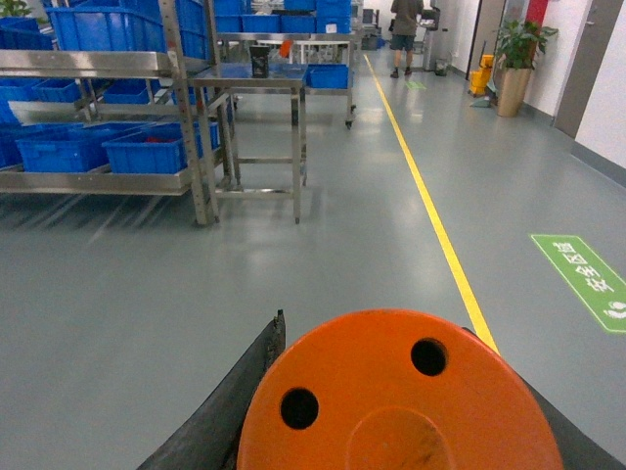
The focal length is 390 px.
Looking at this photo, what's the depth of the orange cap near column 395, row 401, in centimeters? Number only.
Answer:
6.7
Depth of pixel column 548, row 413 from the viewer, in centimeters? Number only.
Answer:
6.9
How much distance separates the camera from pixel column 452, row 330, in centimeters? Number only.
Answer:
7.1
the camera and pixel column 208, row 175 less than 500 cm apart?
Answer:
Yes.
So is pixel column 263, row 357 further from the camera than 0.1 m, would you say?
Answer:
No.
